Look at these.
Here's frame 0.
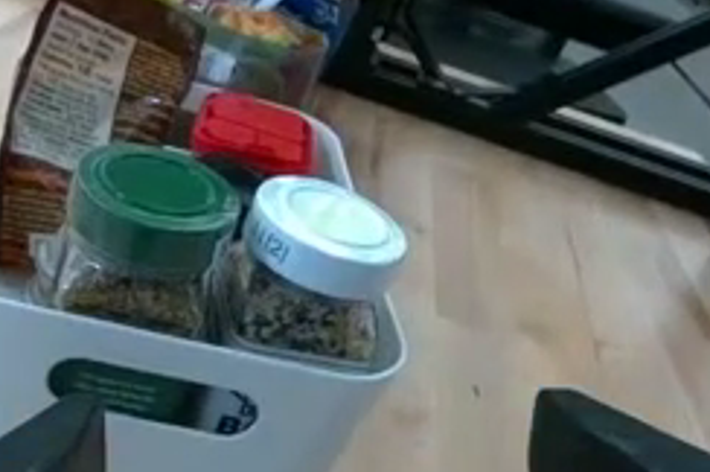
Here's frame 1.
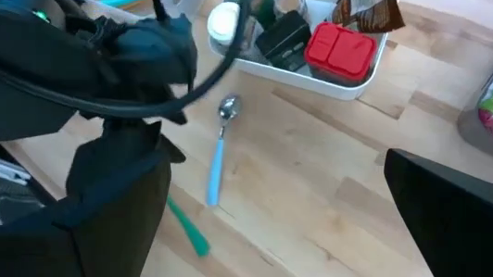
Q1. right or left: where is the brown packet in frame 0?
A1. left

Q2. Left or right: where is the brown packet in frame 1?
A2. right

